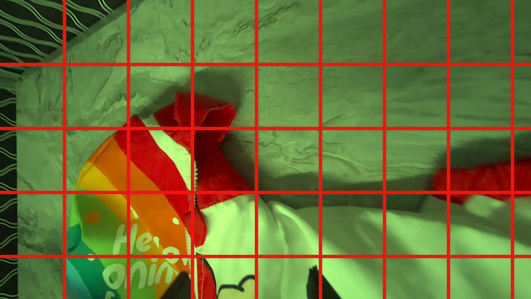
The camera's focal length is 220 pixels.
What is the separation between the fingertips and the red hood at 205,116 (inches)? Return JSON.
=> {"result_in": 5.3}
